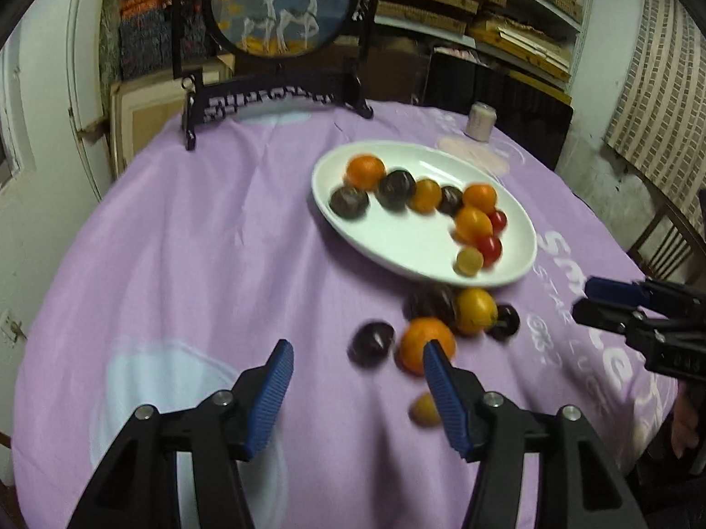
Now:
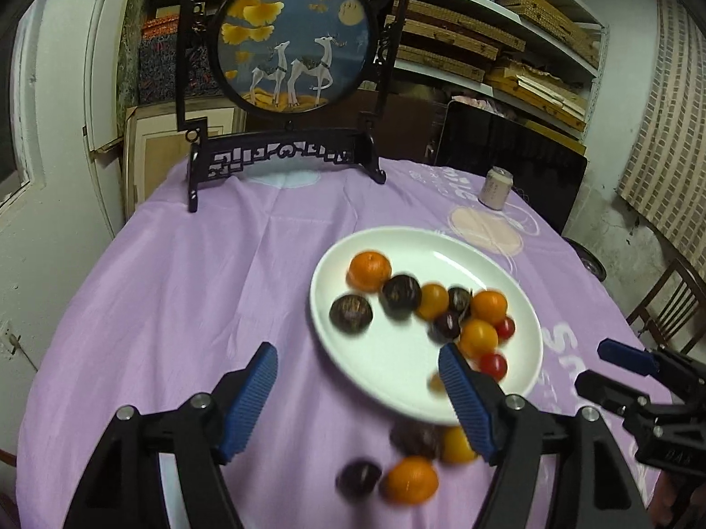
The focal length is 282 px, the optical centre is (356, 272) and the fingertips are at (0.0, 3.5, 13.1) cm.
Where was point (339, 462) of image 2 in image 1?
[350, 327]
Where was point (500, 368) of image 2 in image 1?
[495, 248]
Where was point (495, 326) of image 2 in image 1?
[487, 214]
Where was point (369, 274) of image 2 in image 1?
[365, 172]
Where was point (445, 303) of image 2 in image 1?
[438, 197]
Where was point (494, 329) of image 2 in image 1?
[487, 217]
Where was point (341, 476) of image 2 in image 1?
[353, 342]
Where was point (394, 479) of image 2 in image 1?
[409, 351]
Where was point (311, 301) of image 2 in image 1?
[313, 191]
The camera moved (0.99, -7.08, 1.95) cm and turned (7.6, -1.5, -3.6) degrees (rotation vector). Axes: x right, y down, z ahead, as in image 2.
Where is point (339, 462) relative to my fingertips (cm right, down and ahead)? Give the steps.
Same point in image 1: (350, 327)
Lens distortion: too large to triangulate
Estimated depth: about 17.1 cm
Right of the camera: about -1.3 cm
Down from the camera: about 14.0 cm
From the fingertips = (right, down, depth) - fingertips = (-1.3, 14.0, 17.1) - (0.0, 3.5, 13.1) = (-1.3, 10.5, 4.0) cm
Would the fingertips close on that exact spot? no
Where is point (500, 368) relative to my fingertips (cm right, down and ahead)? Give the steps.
Same point in image 1: (495, 248)
Lens distortion: too large to triangulate
Estimated depth: about 22.2 cm
Right of the camera: about 13.1 cm
Down from the camera: about 8.8 cm
From the fingertips = (right, down, depth) - fingertips = (13.1, 8.8, 22.2) - (0.0, 3.5, 13.1) = (13.1, 5.3, 9.1) cm
Would the fingertips close on that exact spot? no
